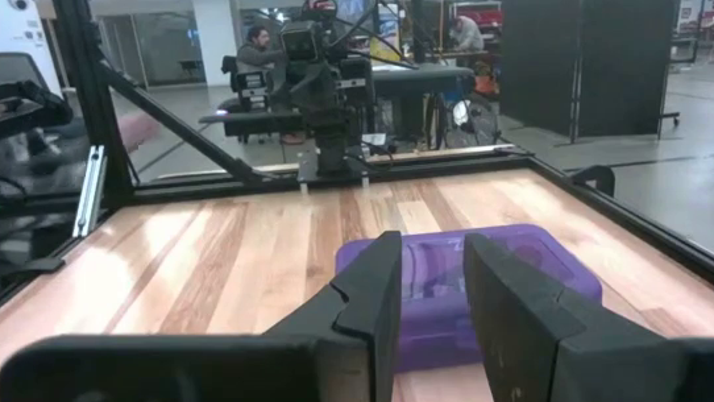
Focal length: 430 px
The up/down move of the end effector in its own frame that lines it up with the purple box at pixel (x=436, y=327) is 17.2 cm down.
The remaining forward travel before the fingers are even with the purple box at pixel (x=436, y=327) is 17.2 cm.
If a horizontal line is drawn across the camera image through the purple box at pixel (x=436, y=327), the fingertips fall above it.
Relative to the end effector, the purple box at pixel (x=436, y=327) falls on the right.
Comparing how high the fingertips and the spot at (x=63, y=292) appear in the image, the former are higher.
